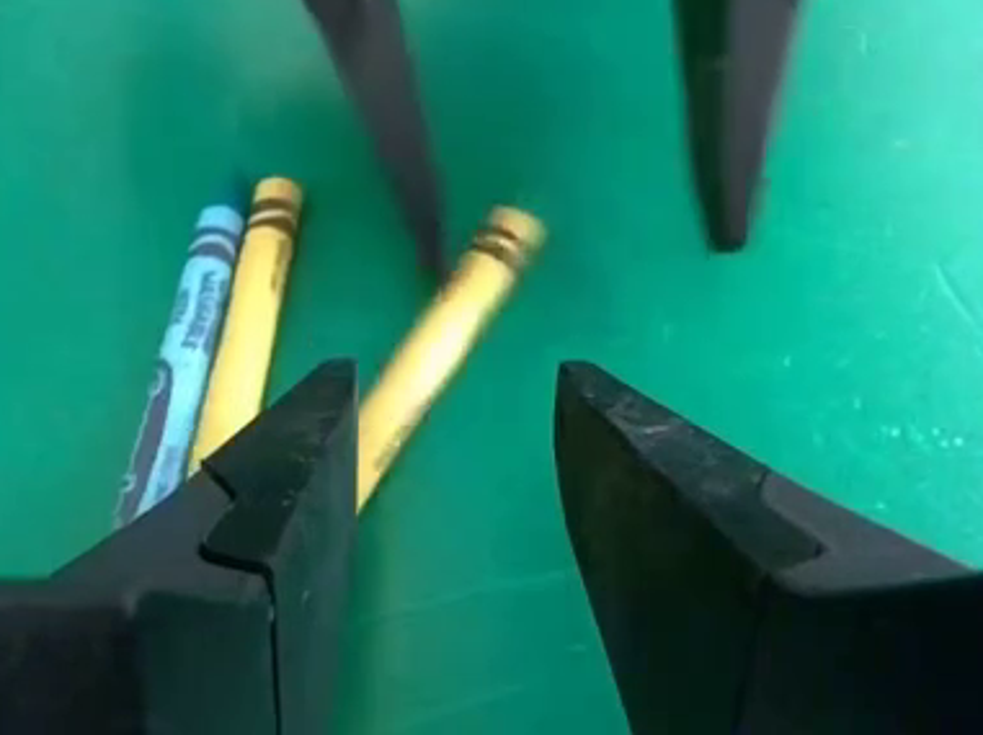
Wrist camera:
Prompt: Please determine whether the blue crayon near (202, 297) exceeds 5 inches in straight-line distance from the gripper's fingertips. Format: JSON
Response: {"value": false}

Prompt: The blue crayon near (202, 297) stays put; if you carried the yellow-green crayon near (455, 321) there, would you move it right or left across the image? Format: JSON
Response: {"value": "left"}

